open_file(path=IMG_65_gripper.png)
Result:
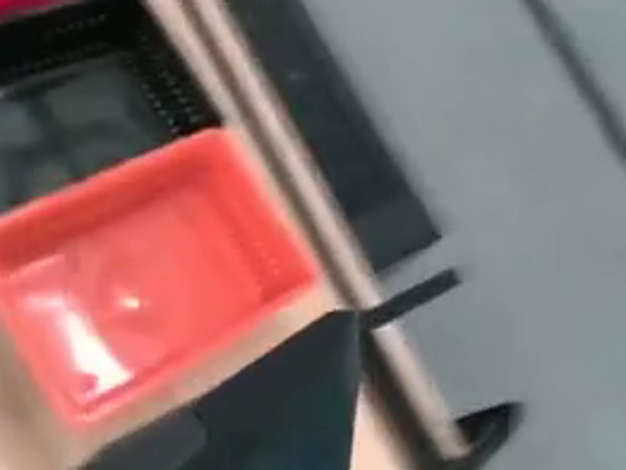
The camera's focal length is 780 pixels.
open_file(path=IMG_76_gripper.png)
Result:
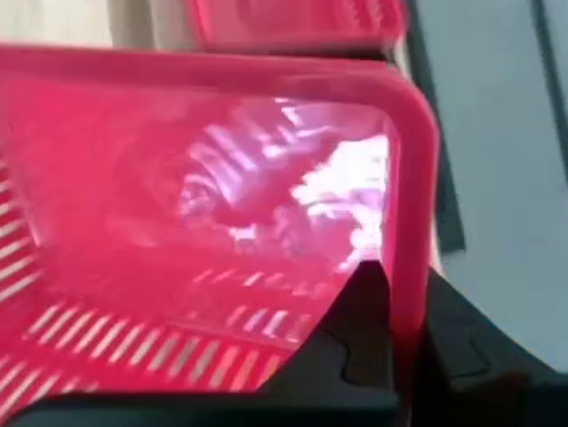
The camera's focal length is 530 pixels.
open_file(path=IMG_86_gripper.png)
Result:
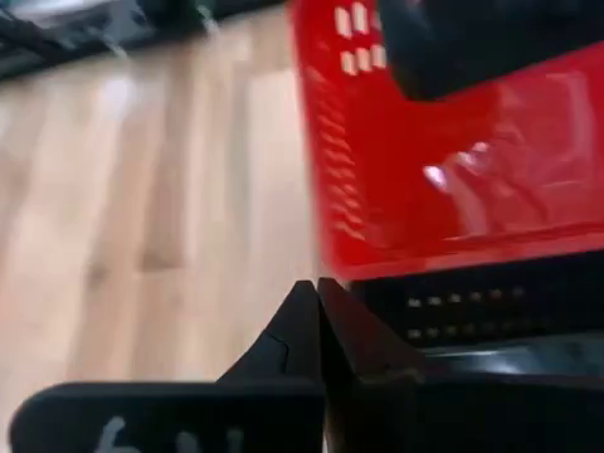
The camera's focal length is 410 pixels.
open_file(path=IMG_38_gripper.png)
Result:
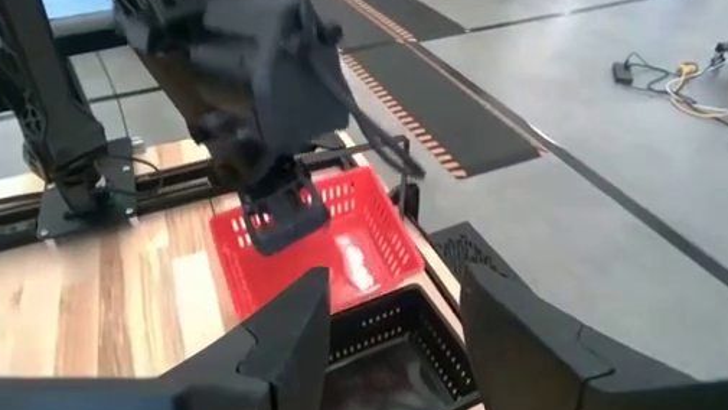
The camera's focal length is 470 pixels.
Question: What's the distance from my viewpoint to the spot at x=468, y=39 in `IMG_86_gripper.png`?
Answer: It's roughly 7.7 centimetres from the lens.

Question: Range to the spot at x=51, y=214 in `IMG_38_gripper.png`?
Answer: Depth: 62.0 centimetres.

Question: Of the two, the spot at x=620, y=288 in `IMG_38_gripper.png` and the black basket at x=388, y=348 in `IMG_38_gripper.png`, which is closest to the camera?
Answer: The black basket at x=388, y=348 in `IMG_38_gripper.png`.

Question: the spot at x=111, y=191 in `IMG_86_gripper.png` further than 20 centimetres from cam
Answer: Yes

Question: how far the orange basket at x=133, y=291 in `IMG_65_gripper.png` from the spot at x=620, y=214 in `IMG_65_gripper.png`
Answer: I get 166.2 centimetres.

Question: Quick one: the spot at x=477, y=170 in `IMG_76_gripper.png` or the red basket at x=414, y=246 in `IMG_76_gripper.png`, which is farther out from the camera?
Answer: The spot at x=477, y=170 in `IMG_76_gripper.png`.

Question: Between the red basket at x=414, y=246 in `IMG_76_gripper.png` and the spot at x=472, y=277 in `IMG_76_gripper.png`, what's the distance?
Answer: Around 161.4 centimetres.

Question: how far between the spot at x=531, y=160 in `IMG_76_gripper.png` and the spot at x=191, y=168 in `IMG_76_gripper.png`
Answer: Straight line: 181.6 centimetres.

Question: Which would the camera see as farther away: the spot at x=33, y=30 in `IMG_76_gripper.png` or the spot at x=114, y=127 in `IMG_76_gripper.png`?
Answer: the spot at x=33, y=30 in `IMG_76_gripper.png`

